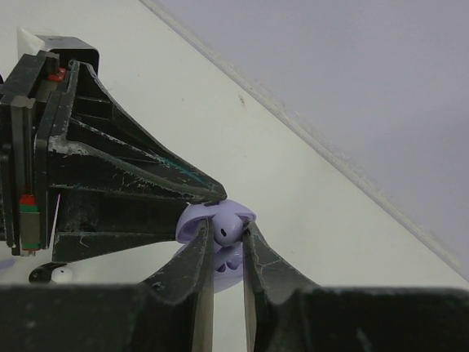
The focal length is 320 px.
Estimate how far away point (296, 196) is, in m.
0.489
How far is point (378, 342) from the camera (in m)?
0.031
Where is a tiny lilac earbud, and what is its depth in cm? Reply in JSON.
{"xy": [227, 224], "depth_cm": 15.0}
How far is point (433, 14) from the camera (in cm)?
42.2
